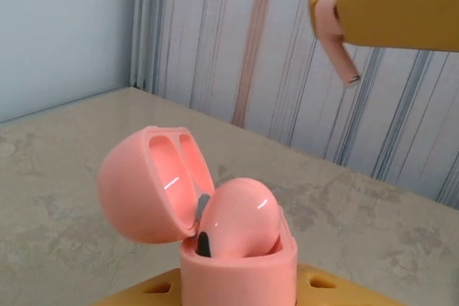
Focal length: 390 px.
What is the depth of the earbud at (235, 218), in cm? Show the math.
Actual span ~ 1.4 cm
Opposite edges: (201, 215), (279, 222)
Span in pixels = sqrt((279 - 201)**2 + (222 - 215)**2) = 78 px
Depth = focal length * actual span / span in pixels = 390 * 1.4 / 78 = 7.0 cm
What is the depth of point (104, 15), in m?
0.82
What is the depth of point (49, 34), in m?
0.73
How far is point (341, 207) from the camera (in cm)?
56.0
